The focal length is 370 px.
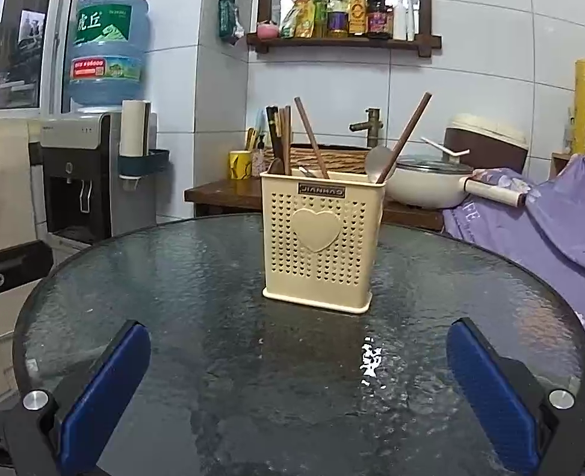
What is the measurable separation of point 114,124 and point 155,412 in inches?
37.92

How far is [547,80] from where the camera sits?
1.11 metres

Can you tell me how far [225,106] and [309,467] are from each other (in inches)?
52.27

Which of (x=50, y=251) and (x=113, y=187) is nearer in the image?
(x=50, y=251)

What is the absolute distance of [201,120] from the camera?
1.20 metres

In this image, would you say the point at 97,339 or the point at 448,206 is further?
the point at 448,206

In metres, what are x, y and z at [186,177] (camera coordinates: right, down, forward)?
(-0.362, -0.204, 1.222)

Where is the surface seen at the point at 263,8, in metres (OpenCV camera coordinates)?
(-0.126, -0.962, 1.343)

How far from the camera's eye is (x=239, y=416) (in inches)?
10.55

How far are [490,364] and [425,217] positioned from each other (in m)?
0.94

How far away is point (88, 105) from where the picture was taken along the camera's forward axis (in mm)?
1029

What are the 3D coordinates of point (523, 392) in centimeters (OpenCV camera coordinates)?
(5.8, 4.0, 7.5)

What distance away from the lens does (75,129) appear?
3.152 ft

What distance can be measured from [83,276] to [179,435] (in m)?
0.34

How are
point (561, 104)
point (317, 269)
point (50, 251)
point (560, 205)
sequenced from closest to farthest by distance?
point (50, 251) → point (317, 269) → point (560, 205) → point (561, 104)

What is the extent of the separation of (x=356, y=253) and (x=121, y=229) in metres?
0.94

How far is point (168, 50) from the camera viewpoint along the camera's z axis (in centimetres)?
111.5

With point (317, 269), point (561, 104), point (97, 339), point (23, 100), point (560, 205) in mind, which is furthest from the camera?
point (561, 104)

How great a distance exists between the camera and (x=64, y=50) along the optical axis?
1063mm

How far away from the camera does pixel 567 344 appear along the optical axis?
13.35 inches

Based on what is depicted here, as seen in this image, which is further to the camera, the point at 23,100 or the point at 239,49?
the point at 239,49

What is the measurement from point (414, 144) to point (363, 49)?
0.43 metres

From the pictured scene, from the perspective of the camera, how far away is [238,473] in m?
0.21
